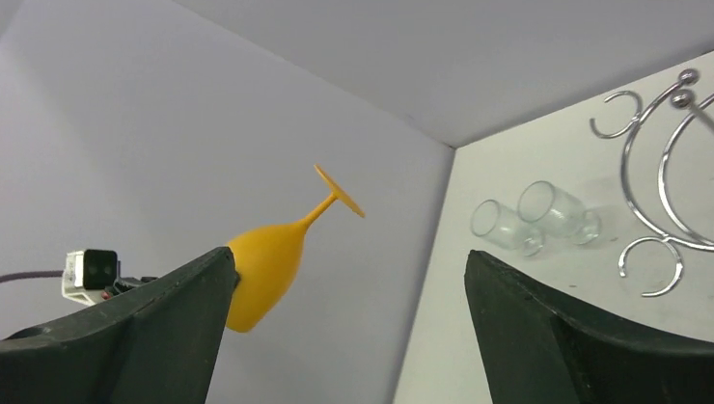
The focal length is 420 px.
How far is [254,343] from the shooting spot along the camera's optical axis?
31.90 inches

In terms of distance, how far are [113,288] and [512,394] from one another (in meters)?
0.412

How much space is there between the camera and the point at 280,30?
84.7 centimetres

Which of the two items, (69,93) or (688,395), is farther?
(69,93)

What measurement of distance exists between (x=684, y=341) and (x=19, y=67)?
36.80 inches

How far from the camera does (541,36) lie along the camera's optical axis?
67.8 cm

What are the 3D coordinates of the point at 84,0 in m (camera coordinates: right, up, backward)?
(-0.505, 0.374, -0.767)

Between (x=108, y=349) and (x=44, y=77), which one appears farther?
(x=44, y=77)

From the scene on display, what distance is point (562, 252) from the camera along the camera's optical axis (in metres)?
0.678

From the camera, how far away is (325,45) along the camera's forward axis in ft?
2.806

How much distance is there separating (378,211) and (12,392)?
928 mm

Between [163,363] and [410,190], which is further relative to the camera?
[410,190]

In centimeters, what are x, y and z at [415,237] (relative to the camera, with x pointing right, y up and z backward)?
(14.1, -8.6, -101.0)

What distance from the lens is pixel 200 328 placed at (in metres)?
0.115

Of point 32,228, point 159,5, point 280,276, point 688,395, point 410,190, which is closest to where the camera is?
point 688,395

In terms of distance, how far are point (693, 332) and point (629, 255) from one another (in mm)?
129

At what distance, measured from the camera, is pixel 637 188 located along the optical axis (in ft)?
1.996

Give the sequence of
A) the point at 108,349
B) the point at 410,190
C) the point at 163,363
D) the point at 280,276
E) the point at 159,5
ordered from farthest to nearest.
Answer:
the point at 410,190, the point at 159,5, the point at 280,276, the point at 163,363, the point at 108,349

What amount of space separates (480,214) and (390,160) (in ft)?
1.117

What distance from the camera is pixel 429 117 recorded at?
99.8 cm

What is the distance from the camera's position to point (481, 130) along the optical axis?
0.987 metres

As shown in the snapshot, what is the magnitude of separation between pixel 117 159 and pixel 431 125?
0.687 m

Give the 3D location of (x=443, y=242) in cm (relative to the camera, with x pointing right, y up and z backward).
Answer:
(20.3, -9.5, -98.2)
